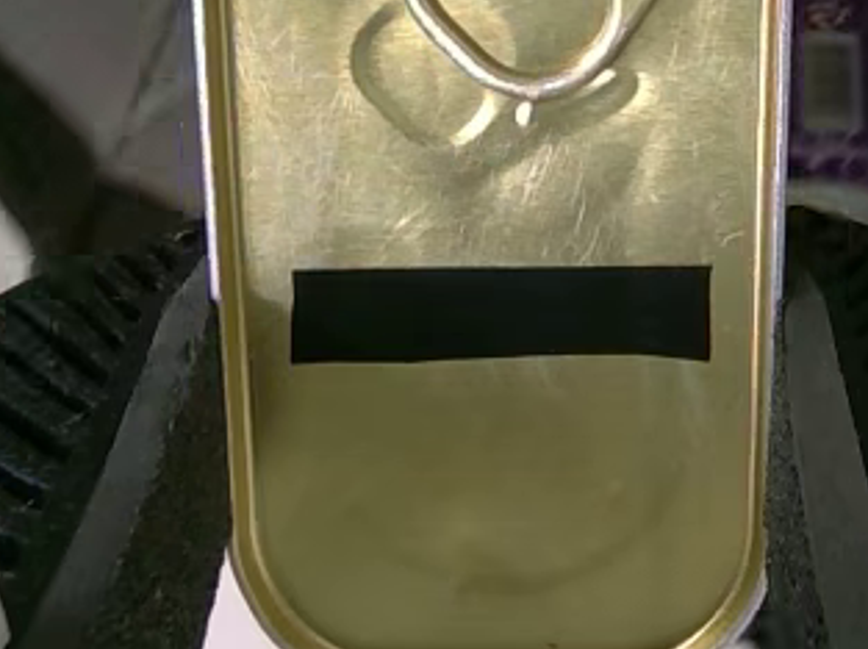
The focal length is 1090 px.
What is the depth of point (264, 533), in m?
0.103
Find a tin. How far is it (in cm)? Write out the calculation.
Location: (500, 489)
Opposite edges: (209, 194), (780, 194)
Size in the image = 780 − 209 = 571 px
Actual size ≈ 5.1 cm
Distance from the camera = focal length × actual size / size in the image = 1090 × 5.1 / 571 = 9.7 cm
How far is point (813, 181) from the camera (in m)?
0.251
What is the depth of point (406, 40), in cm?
9.5
